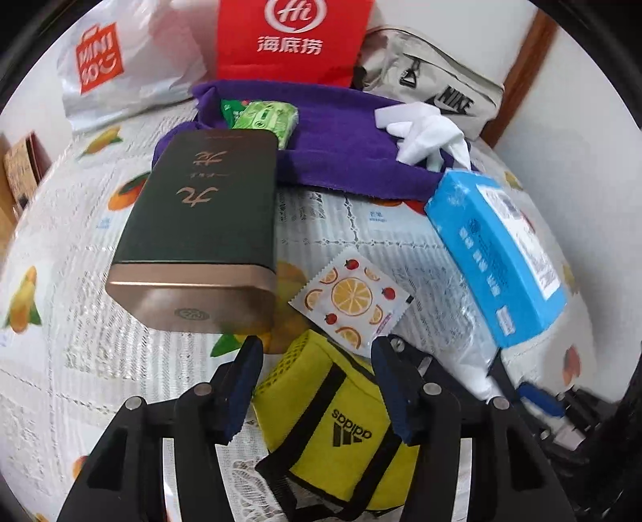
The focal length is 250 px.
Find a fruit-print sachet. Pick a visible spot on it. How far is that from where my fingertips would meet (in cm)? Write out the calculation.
Where the fingertips would meet: at (316, 343), depth ≈ 13.1 cm
Fruit-print sachet: at (351, 297), depth ≈ 16.0 cm
Forward = object depth − fingertip depth = 16.0 − 13.1 = 2.9 cm
Right of the fingertips ≈ 2.3 cm
Down from the fingertips ≈ -2.2 cm
Total distance = √(forward² + right² + down²) = √(2.9² + 2.3² + (-2.2)²) = 4.3 cm
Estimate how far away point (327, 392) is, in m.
0.125
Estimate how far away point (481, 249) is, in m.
0.168
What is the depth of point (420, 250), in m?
0.202
